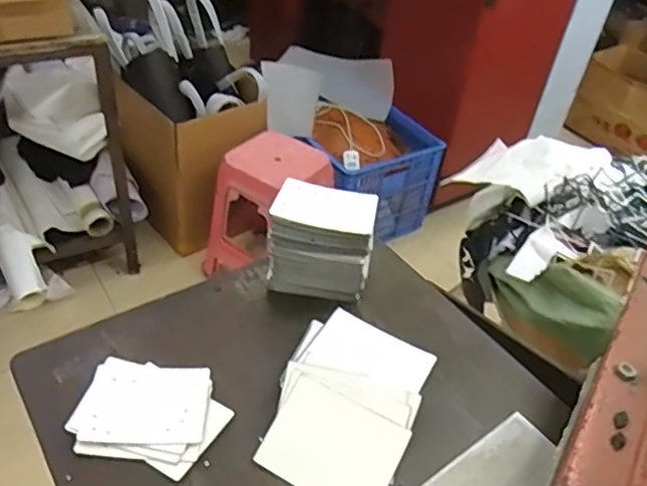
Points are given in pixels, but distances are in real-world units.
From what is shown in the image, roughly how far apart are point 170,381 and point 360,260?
0.723 feet

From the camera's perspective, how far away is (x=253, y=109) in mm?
1833

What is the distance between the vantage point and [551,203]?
1.15m

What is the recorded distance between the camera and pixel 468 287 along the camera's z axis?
1350 millimetres

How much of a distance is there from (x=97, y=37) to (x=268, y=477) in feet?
4.37

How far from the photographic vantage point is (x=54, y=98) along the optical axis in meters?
2.06

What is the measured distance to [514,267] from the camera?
1069 mm

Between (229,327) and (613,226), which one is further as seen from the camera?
(613,226)

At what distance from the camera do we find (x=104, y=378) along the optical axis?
52.3cm

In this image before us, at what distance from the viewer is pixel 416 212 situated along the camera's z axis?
7.583ft

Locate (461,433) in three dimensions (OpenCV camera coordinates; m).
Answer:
(0.127, 0.175, 0.533)

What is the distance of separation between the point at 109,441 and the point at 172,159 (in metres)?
1.49

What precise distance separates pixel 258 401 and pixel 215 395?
1.57 inches

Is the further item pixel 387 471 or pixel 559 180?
pixel 559 180

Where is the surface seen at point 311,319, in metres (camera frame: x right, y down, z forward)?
(-0.012, 0.079, 0.594)

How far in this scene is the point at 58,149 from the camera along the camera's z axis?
6.292 ft

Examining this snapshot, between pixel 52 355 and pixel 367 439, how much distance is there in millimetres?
305

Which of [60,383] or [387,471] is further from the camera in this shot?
[60,383]

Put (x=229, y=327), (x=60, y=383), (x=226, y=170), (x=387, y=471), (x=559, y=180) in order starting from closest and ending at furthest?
(x=387, y=471) < (x=60, y=383) < (x=229, y=327) < (x=559, y=180) < (x=226, y=170)

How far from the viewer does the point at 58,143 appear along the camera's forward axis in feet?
6.24

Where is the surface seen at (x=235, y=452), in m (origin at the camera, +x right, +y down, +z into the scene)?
(-0.075, 0.178, 0.492)

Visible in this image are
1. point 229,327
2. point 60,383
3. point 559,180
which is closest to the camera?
point 60,383

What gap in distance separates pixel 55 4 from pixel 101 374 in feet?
3.75
